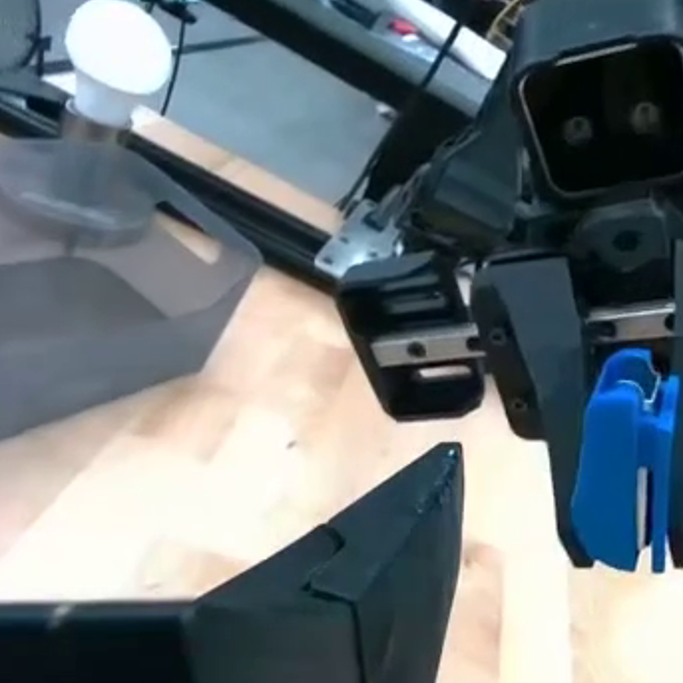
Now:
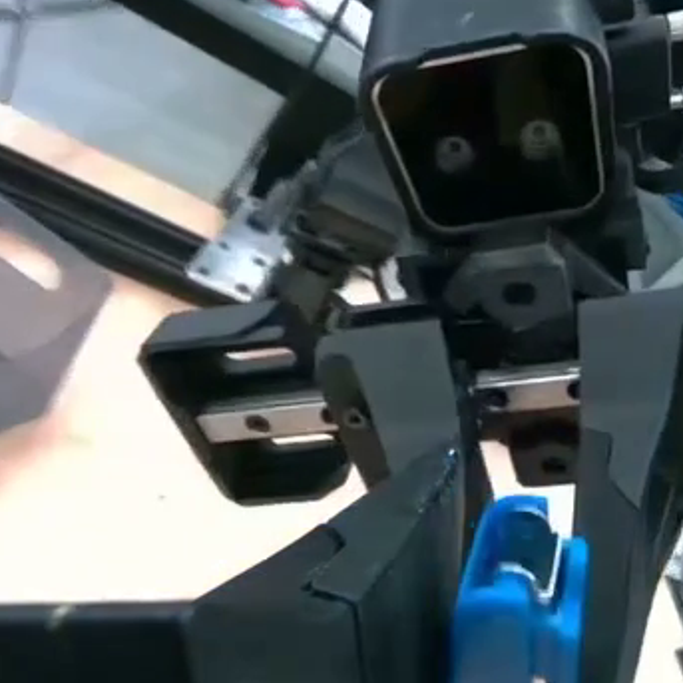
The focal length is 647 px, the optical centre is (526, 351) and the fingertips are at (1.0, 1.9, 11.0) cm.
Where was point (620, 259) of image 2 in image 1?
out of view
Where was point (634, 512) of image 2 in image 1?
out of view
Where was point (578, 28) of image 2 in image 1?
[677, 29]
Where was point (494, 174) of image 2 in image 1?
[608, 147]
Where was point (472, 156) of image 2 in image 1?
[591, 132]
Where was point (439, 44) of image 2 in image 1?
[570, 46]
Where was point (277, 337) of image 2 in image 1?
[433, 282]
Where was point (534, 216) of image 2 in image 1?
[640, 181]
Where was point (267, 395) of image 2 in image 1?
[422, 329]
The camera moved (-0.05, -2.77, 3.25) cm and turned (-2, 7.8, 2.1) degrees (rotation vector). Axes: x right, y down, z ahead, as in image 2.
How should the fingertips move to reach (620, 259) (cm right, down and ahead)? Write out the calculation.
Same point in image 1: out of view, so can't triangulate
Depth ~ 15.6 cm
Right of the camera = (x - centre x) * depth / focal length = (620 - 526) * 15.6 / 647 = 2.3 cm
Down from the camera = (y - centre y) * depth / focal length = (259 - 351) * 15.6 / 647 = -2.2 cm
From the fingertips = (right, down, depth) - fingertips = (2.3, -2.2, 15.6) - (1.0, 1.9, 11.0) = (1.3, -4.1, 4.6) cm
Is that point where the fingertips would close? no
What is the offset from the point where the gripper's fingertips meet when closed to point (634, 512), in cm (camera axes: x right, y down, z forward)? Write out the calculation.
Same point in image 1: out of view, so can't triangulate
Depth ~ 10.6 cm
Right of the camera = (x - centre x) * depth / focal length = (634 - 526) * 10.6 / 647 = 1.8 cm
Down from the camera = (y - centre y) * depth / focal length = (512 - 351) * 10.6 / 647 = 2.6 cm
From the fingertips = (right, down, depth) - fingertips = (1.8, 2.6, 10.6) - (1.0, 1.9, 11.0) = (0.8, 0.7, -0.4) cm
Is that point where the fingertips would close? yes
